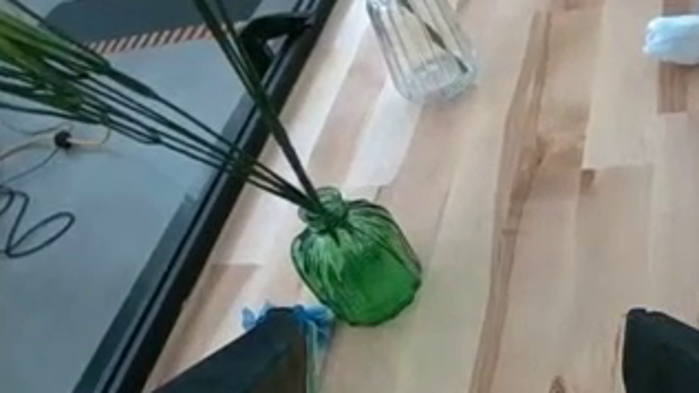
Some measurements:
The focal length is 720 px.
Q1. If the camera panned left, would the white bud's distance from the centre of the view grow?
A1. yes

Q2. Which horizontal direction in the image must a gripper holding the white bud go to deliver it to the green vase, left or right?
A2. left

